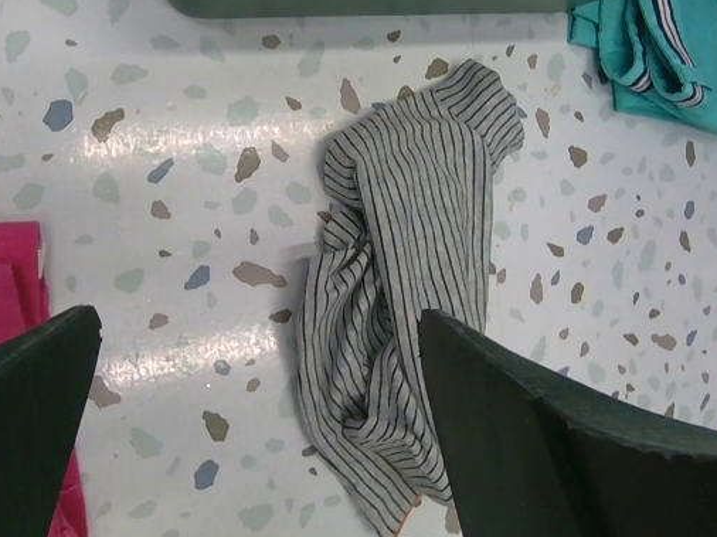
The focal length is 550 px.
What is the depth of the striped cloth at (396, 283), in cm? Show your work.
Real size ≈ 24.6 cm
Opposite edges: (354, 496), (436, 87)
Apparent size = sqrt((436 - 354)^2 + (496 - 87)^2) = 417 px
Distance from the camera = focal length * real size / apparent size = 550 * 24.6 / 417 = 32.4 cm
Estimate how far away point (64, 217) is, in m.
0.260
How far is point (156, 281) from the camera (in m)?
0.277
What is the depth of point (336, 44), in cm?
31.5
